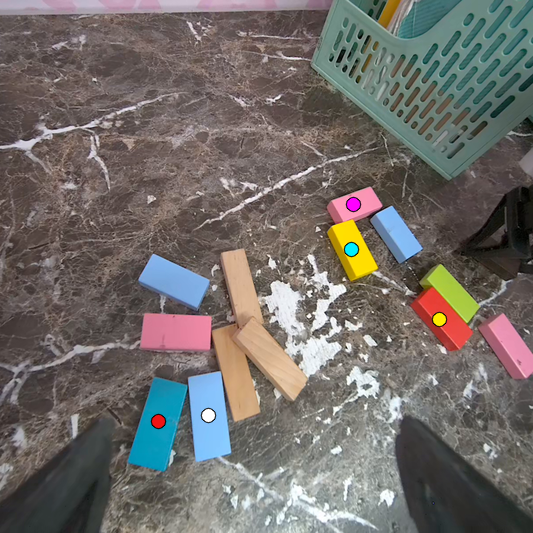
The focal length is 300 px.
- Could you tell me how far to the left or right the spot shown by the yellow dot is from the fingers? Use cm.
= right by 19.6
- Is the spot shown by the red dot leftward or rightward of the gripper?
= left
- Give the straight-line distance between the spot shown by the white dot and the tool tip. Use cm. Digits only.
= 17.0
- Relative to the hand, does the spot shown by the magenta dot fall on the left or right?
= right
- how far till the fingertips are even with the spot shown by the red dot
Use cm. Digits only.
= 9.9
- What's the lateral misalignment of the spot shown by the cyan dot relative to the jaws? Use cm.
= right by 10.5
